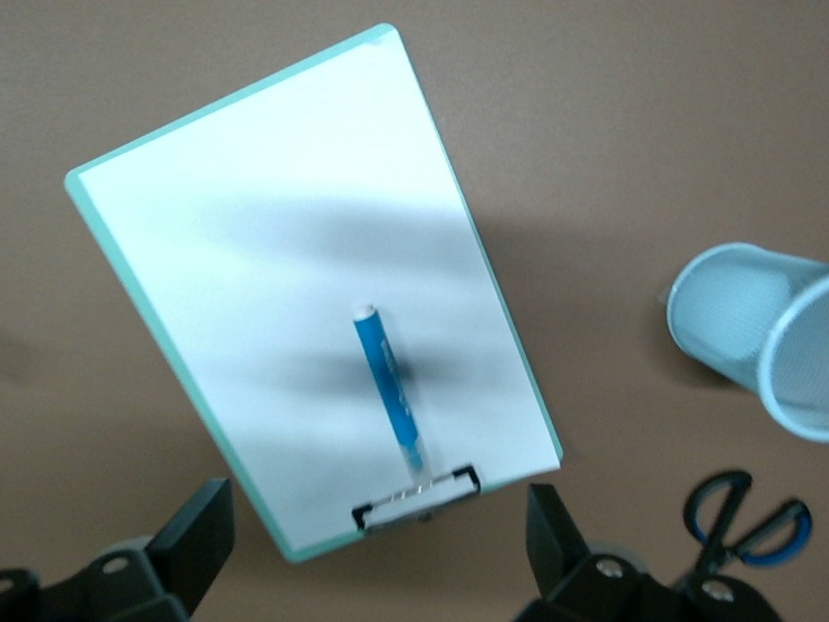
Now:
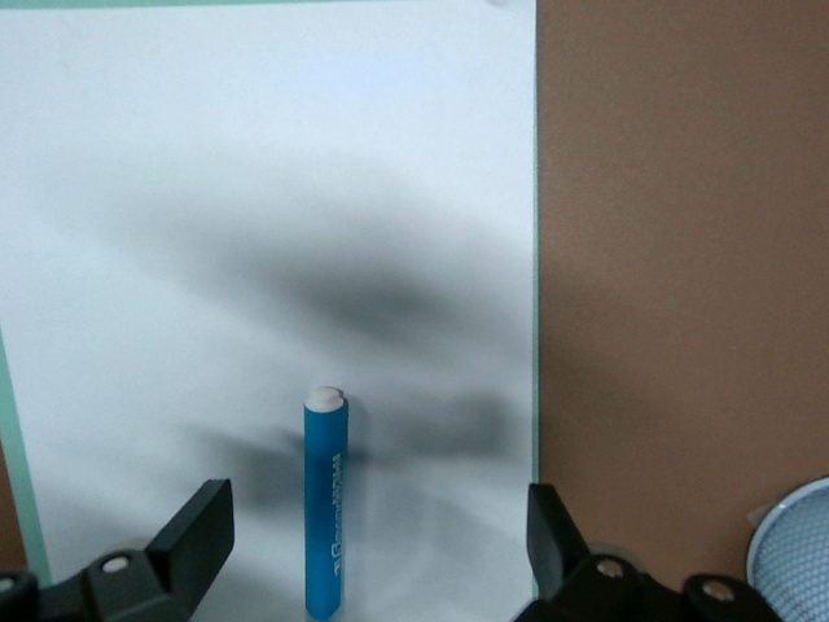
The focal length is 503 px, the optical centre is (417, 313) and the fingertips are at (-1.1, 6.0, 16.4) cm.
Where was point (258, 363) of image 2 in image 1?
[317, 300]
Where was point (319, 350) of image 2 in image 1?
[350, 285]
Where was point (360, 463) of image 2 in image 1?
[398, 343]
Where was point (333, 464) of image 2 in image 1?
[382, 348]
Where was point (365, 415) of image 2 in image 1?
[391, 314]
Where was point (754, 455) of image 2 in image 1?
[646, 258]
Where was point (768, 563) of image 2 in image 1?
[681, 324]
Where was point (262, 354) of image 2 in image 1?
[317, 294]
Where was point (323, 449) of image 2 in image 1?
[372, 341]
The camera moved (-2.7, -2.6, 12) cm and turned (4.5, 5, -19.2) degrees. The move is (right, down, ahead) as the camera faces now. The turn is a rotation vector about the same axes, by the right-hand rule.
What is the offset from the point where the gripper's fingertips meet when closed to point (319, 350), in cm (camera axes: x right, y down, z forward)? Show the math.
Same point in image 1: (350, 285)
Lens distortion: small
Corrected for the turn = (350, 285) rotated by (-4.5, -5, 19.2) degrees = (312, 296)
Shift in y = 296 - 350 = -54 px
Pixels from centre = 296 - 313 = -17 px
Depth = (focal length · move down - pixels from centre · move ahead) / shift = (503 · (-2.6) - (-17) · 12) / (-54) = (-1307.8 - (-204)) / (-54) = -1103.8 / (-54) = 20.4 cm
Right of the camera = (x - centre x) · depth / focal length = (319 - 417) · 20.4 / 503 = -4.0 cm
Down from the camera = (y - centre y) · depth / focal length = (350 - 313) · 20.4 / 503 = 1.5 cm
Offset = (right, down, depth) - fingertips = (-4.0, 1.5, 20.4) - (-1.1, 6.0, 16.4) = (-2.9, -4.5, 4.0) cm
Between the fingers? no
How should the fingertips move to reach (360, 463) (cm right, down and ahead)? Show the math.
Same point in image 1: (398, 343)
Lens distortion: small
Corrected for the turn = (398, 343) rotated by (-4.5, -5, 19.2) degrees = (339, 367)
Shift in y = 367 - 463 = -96 px
Pixels from centre = 367 - 313 = 54 px
Depth = (focal length · move down - pixels from centre · move ahead) / shift = (503 · (-2.6) - 54 · 12) / (-96) = (-1307.8 - 648) / (-96) = -1955.8 / (-96) = 20.4 cm
Right of the camera = (x - centre x) · depth / focal length = (360 - 417) · 20.4 / 503 = -2.3 cm
Down from the camera = (y - centre y) · depth / focal length = (463 - 313) · 20.4 / 503 = 6.1 cm
Offset = (right, down, depth) - fingertips = (-2.3, 6.1, 20.4) - (-1.1, 6.0, 16.4) = (-1.2, 0.1, 4.0) cm
Between the fingers? no
